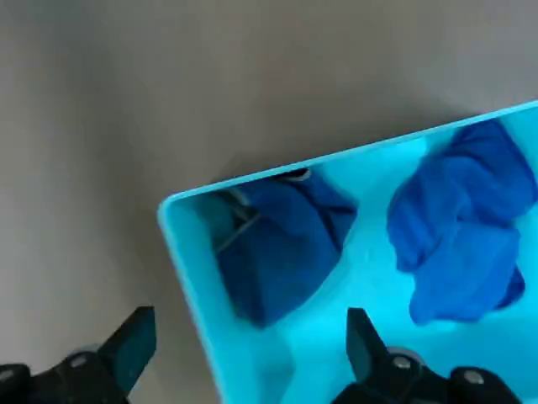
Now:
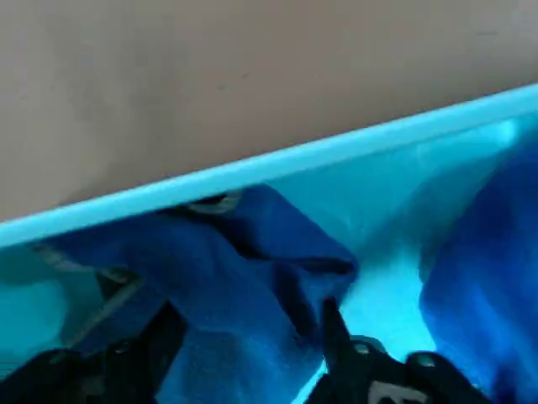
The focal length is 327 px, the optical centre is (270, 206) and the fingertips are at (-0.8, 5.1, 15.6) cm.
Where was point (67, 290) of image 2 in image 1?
[211, 225]
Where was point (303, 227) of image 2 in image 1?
[331, 193]
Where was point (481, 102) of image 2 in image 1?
[410, 135]
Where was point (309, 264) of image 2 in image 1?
[334, 210]
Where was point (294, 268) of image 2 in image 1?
[328, 211]
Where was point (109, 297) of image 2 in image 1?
[238, 226]
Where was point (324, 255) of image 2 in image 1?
[341, 205]
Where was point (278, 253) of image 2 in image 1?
[320, 204]
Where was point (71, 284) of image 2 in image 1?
[214, 221]
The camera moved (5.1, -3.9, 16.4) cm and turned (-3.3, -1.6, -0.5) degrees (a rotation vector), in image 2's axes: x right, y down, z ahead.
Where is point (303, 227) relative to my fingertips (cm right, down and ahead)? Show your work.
In image 1: (331, 193)
Lens distortion: small
Corrected for the turn = (331, 193) rotated by (3.3, 1.6, 0.5) degrees = (341, 175)
Shift in y = 175 - 227 = -52 px
Pixels from centre = 175 - 206 = -31 px
Depth = (focal length * move down - pixels from centre * move ahead) / shift = (327 * (-3.9) - (-31) * 16.4) / (-52) = (-1275.3 - (-508.4)) / (-52) = -766.9 / (-52) = 14.7 cm
Right of the camera = (x - centre x) * depth / focal length = (303 - 270) * 14.7 / 327 = 1.5 cm
Down from the camera = (y - centre y) * depth / focal length = (227 - 206) * 14.7 / 327 = 0.9 cm
Offset = (right, down, depth) - fingertips = (1.5, 0.9, 14.7) - (-0.8, 5.1, 15.6) = (2.3, -4.2, -0.9) cm
Between the fingers? no
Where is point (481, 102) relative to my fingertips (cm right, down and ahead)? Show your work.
In image 1: (410, 135)
Lens distortion: small
Corrected for the turn = (410, 135) rotated by (3.3, 1.6, 0.5) degrees = (424, 115)
Shift in x = 424 - 481 = -57 px
Pixels from centre = 424 - 270 = 154 px
Depth = (focal length * move right - pixels from centre * move ahead) / shift = (327 * 5.1 - 154 * 16.4) / (-57) = (1667.7 - 2525.6) / (-57) = -857.9 / (-57) = 15.1 cm
Right of the camera: about 9.9 cm
Down from the camera: about -4.9 cm
Offset = (right, down, depth) - fingertips = (9.9, -4.9, 15.1) - (-0.8, 5.1, 15.6) = (10.7, -10.0, -0.5) cm
Between the fingers? no
